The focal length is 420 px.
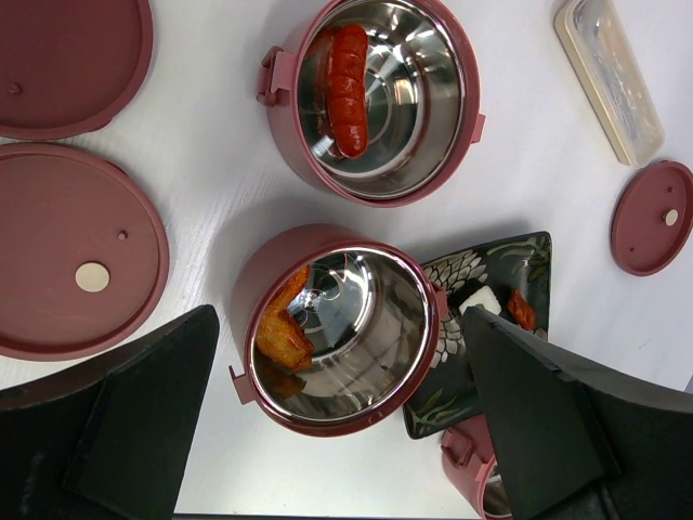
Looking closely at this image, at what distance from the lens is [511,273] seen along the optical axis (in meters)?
0.437

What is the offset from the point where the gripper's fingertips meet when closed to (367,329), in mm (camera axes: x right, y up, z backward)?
(19, -40, -229)

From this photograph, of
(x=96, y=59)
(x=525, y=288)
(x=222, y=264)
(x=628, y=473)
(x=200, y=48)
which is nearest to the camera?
(x=628, y=473)

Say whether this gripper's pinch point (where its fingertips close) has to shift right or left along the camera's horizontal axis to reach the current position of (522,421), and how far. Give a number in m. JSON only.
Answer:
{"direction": "right", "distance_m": 0.045}

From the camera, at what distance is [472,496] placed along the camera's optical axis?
1.477 feet

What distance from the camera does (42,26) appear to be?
24.9 centimetres

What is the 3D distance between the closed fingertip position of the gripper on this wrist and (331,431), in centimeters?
18.3

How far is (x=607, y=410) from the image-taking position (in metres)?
0.069

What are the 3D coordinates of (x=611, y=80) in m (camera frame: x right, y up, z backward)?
(0.265, 0.184, -0.420)

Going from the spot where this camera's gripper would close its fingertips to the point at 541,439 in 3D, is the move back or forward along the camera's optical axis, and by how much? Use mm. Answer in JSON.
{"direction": "back", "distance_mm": 56}

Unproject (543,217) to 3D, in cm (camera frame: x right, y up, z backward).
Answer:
(21.2, 5.1, -45.7)

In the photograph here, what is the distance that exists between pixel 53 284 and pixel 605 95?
0.517m

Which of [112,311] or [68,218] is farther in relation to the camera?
[112,311]

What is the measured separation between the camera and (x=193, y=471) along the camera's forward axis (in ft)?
1.222

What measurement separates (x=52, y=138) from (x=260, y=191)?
13.7 centimetres

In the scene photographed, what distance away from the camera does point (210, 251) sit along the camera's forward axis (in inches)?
12.92

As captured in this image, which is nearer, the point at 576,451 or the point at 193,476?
the point at 576,451

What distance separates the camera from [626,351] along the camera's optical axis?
58.9 cm

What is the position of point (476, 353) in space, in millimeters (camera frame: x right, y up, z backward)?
(42, -30, -138)

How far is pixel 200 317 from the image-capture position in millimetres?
132

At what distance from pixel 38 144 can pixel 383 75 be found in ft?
0.812

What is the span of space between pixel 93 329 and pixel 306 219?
0.179 m

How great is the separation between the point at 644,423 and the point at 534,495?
47mm

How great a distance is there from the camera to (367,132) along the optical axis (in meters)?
0.328

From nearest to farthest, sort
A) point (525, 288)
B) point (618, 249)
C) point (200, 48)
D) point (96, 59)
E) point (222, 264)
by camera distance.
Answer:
point (96, 59) < point (200, 48) < point (222, 264) < point (525, 288) < point (618, 249)

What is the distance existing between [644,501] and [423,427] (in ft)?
1.307

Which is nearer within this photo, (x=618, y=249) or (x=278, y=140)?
(x=278, y=140)
